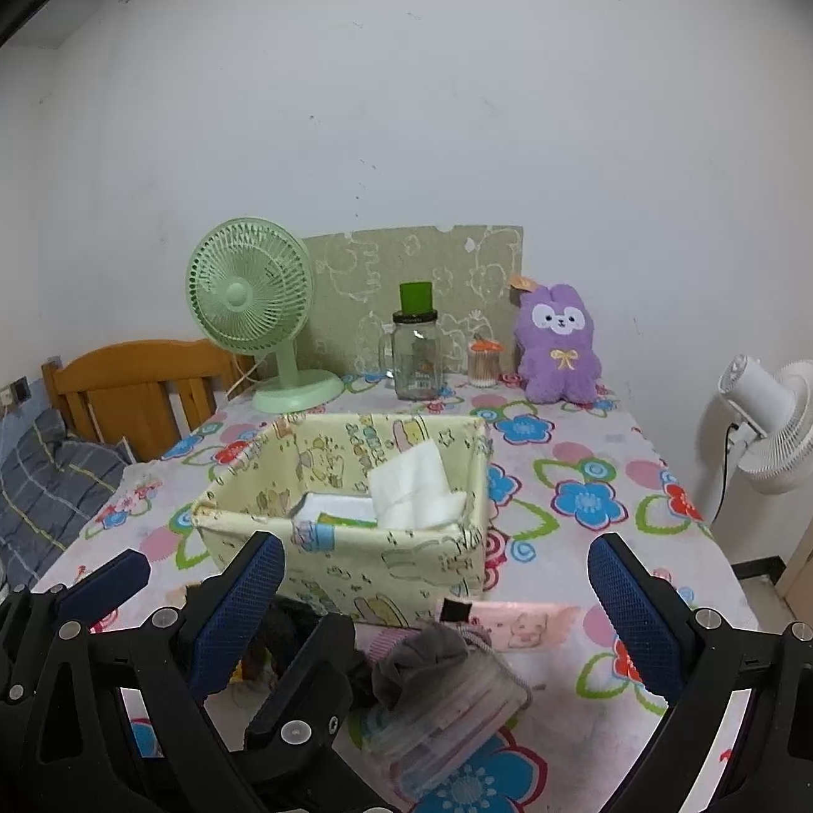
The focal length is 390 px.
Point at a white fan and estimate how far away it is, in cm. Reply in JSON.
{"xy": [763, 453], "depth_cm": 53.2}
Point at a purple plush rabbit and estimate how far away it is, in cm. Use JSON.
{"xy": [555, 328], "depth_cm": 58.5}
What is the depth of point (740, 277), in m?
0.58
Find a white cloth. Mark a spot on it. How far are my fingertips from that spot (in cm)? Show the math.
Where the fingertips would meet: at (438, 534), depth ≈ 12.9 cm
White cloth: at (408, 489), depth ≈ 30.5 cm
Forward = object depth - fingertip depth = 30.5 - 12.9 = 17.6 cm
Right of the fingertips ≈ -2.2 cm
Down from the fingertips ≈ 1.2 cm
Straight-line distance = sqrt(forward^2 + right^2 + down^2) = sqrt(17.6^2 + (-2.2)^2 + 1.2^2) = 17.8 cm
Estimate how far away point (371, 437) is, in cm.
34.7
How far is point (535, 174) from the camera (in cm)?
56.5
